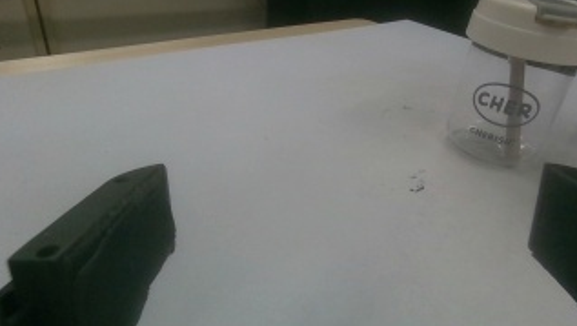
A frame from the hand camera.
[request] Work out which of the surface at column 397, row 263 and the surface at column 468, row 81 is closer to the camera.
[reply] surface at column 397, row 263
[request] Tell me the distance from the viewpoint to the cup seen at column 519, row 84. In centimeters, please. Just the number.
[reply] 25.4
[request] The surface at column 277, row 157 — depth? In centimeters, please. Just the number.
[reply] 27.5
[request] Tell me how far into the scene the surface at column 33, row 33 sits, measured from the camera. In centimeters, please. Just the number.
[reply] 128.2
